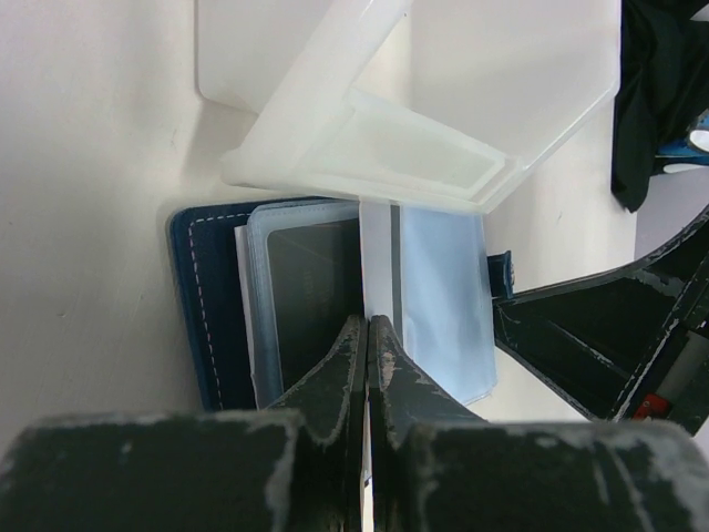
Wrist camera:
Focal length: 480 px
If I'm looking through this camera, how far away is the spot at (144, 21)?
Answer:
11.3 centimetres
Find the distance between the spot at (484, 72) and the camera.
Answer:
17.2 centimetres
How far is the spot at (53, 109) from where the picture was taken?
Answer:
9.9 centimetres
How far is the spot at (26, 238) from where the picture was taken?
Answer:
9.6 centimetres
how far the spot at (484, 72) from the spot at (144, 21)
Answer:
11.3 centimetres
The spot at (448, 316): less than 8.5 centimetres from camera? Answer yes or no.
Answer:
no
